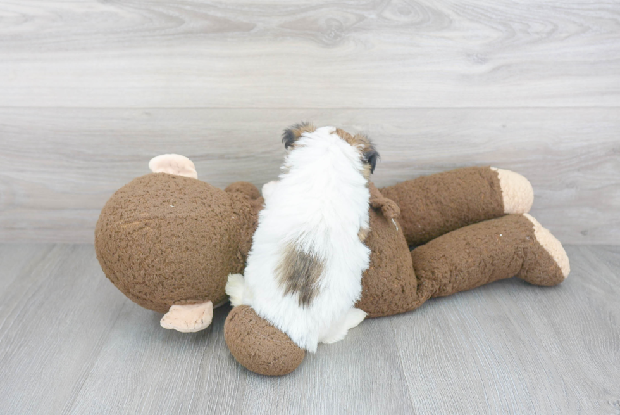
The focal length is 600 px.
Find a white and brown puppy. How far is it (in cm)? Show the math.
Pixel: (312, 237)
Opposite edges: (293, 340), (333, 127)
Span in pixels = √((333 - 293)² + (340 - 127)²) = 217 px
Actual span ≈ 23.4 cm
Depth = focal length × actual span / span in pixels = 600 × 23.4 / 217 = 64.7 cm
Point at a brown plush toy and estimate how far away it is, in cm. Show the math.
Pixel: (216, 234)
Opposite edges: (99, 257), (554, 238)
Span in pixels = √((554 - 99)² + (257 - 238)²) = 455 px
Actual span ≈ 54.5 cm
Depth = focal length × actual span / span in pixels = 600 × 54.5 / 455 = 71.9 cm
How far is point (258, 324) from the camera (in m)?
0.65
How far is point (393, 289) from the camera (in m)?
0.72
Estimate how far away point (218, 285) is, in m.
0.70
